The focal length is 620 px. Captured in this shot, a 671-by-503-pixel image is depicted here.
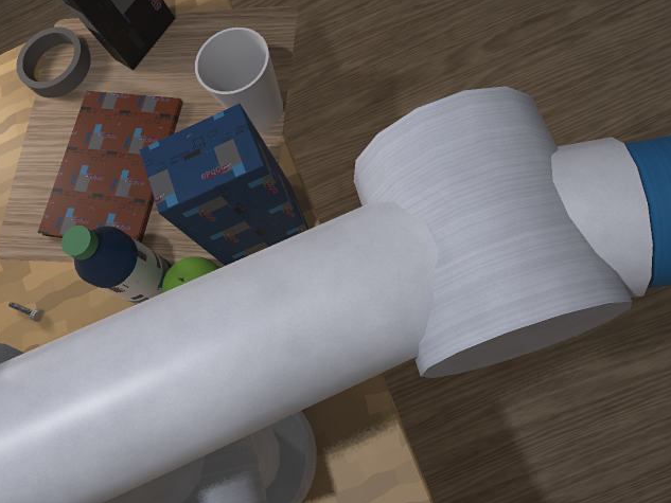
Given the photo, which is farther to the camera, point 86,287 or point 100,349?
point 86,287

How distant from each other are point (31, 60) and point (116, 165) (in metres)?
0.225

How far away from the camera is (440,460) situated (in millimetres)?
1343

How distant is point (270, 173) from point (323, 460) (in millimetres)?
290

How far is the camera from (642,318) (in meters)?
1.354

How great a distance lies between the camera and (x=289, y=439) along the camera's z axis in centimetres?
59.3

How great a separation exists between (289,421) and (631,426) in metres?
0.981

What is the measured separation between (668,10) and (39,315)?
1608 mm

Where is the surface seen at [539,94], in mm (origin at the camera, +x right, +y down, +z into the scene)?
(512, -395, 1559)

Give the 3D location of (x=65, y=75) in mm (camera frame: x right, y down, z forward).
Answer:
(-353, -229, 797)

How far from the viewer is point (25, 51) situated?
2.699 feet

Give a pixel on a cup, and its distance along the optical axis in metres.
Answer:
(235, 70), 0.720 metres

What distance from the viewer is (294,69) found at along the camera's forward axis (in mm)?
1720

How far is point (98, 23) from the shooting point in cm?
72.4

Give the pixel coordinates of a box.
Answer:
(223,186)

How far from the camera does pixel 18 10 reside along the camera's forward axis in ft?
6.532

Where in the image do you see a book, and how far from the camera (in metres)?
[109, 164], 0.759 metres

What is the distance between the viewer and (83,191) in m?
0.754

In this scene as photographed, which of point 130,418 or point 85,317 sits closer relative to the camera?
point 130,418

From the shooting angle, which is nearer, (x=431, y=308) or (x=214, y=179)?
(x=431, y=308)
